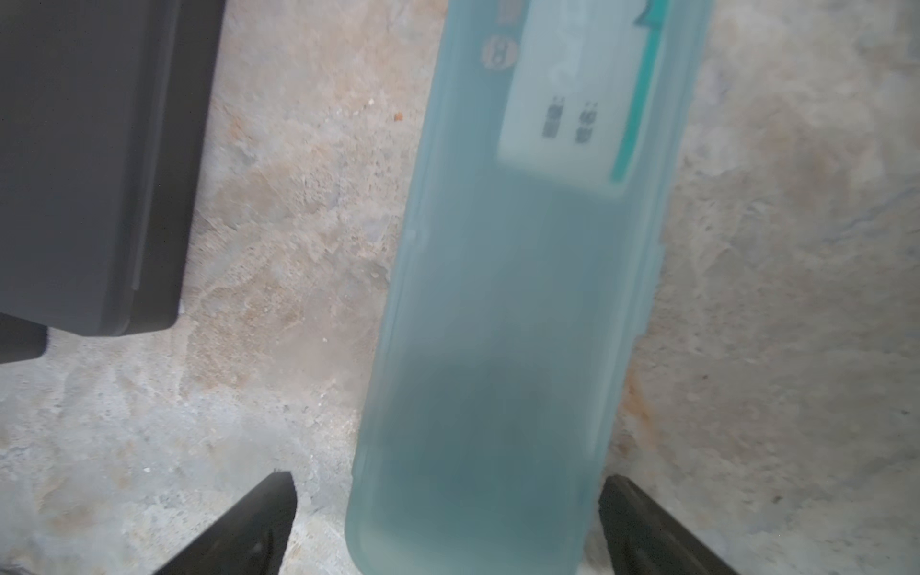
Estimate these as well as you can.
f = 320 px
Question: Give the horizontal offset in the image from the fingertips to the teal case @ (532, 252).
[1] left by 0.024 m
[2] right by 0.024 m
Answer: [2] right by 0.024 m

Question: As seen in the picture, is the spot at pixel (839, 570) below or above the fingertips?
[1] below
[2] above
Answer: [1] below

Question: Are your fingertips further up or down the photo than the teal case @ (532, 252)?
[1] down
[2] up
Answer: [1] down

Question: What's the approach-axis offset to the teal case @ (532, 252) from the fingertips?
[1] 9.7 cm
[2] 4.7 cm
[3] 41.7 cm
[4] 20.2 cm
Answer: [2] 4.7 cm

